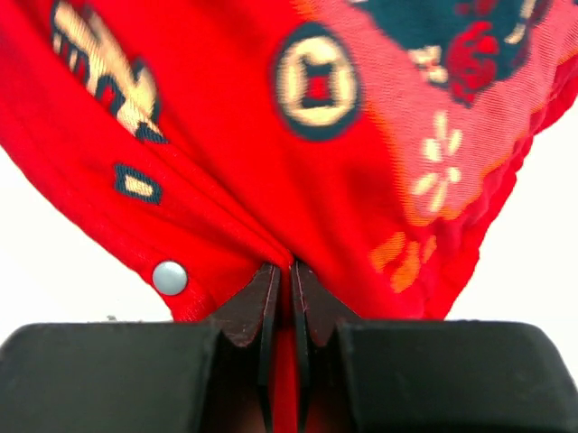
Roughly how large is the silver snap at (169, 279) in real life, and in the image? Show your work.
True size ≈ 1.3 cm
Edges: (169, 261), (169, 295)
Size in pixels = 295 − 261 = 34 px
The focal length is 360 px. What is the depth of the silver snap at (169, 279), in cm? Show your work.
Depth = focal length × true size / size in pixels = 360 × 1.3 / 34 = 13.8 cm
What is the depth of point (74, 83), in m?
0.132
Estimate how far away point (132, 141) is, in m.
0.132
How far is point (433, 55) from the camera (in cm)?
12.3
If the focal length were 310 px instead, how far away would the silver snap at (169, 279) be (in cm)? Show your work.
Depth = focal length × true size / size in pixels = 310 × 1.3 / 34 = 11.9 cm
